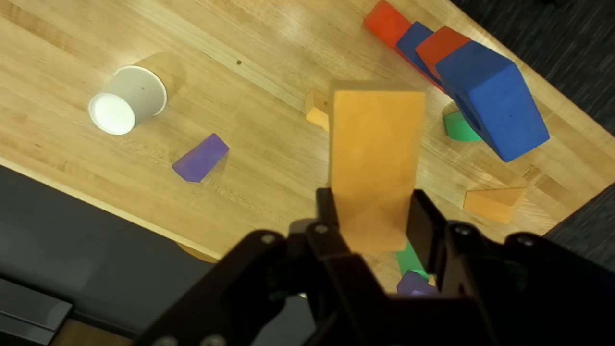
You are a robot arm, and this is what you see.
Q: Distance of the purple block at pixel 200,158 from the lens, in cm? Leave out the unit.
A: 56.3
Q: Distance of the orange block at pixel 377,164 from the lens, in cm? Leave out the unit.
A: 15.8
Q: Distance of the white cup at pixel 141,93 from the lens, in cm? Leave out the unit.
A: 47.6
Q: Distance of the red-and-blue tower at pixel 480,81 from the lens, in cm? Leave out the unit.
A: 24.8
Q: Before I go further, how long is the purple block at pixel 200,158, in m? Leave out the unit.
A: 0.090
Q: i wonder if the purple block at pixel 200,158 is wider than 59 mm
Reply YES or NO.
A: NO
